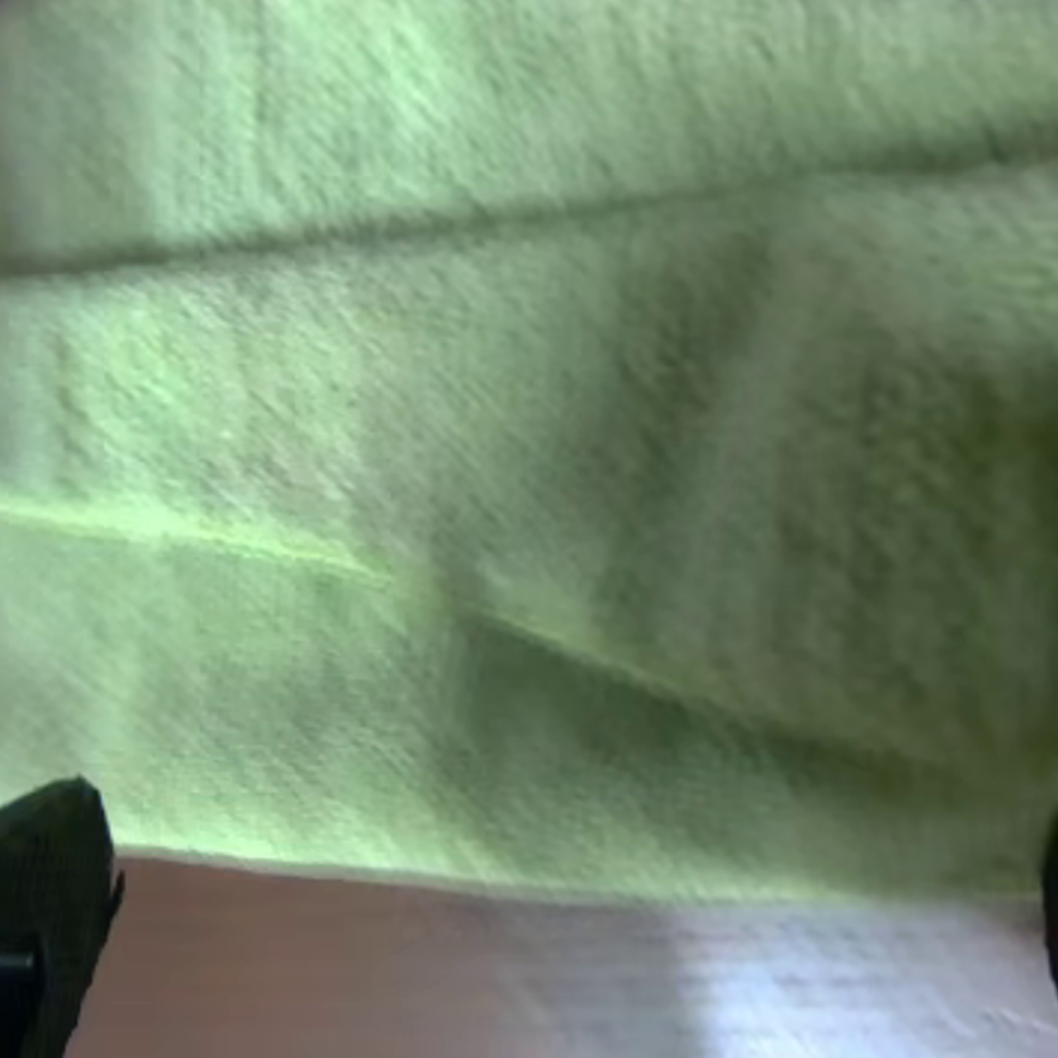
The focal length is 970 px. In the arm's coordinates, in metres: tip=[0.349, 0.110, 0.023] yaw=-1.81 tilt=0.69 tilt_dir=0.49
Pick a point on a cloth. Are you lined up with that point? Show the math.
Cloth: at (591, 442)
Going straight down, the gripper lands at: (677, 816)
Offset right in the image: about -0.009 m
Offset up in the image: about 0.046 m
Image right, in the arm's axes = (cos(yaw), sin(yaw)) = (cos(-1.81), sin(-1.81)) = (-0.237, -0.972)
Image up, in the arm's axes = (-sin(yaw), cos(yaw)) = (0.972, -0.237)
Move = offset right * image right + offset up * image up = -0.009 * (-0.237, -0.972) + 0.046 * (0.972, -0.237) = (0.047, -0.002) m
New position = tip + move = (0.349, 0.110) + (0.047, -0.002) = (0.396, 0.108) m
Distance to move = sqrt(0.047^2 + (-0.002)^2) = 0.047 m
Lined up (within 0.02 m)? 0.047 >= 0.02, so no
